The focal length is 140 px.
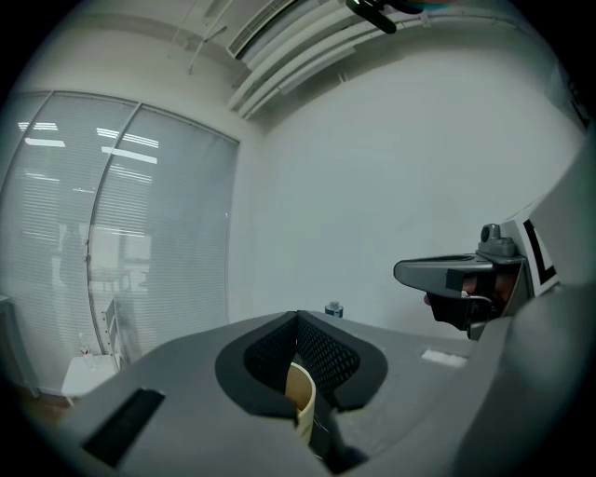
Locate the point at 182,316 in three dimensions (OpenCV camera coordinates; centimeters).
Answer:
(-88.7, 58.8, 81.5)

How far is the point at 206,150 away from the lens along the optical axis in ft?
3.392

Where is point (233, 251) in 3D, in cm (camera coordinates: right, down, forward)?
(-56.5, 10.1, 115.9)

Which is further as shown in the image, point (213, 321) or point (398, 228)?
point (213, 321)

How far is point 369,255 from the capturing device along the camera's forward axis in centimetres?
68.7

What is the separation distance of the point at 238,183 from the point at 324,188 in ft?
2.767

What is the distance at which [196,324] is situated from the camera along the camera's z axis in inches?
34.66

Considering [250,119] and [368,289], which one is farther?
[250,119]

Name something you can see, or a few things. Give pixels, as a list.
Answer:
- container (300, 394)

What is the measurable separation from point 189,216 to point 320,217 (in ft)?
3.297

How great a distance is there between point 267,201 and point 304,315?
126.8cm

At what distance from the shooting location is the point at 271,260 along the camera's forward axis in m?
1.144

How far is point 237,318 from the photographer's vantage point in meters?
1.107

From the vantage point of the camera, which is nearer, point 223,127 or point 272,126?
point 223,127

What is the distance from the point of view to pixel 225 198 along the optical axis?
118.4 centimetres

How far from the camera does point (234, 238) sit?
1.176m

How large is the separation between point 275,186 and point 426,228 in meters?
1.154

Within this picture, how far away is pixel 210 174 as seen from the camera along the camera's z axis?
1.078m
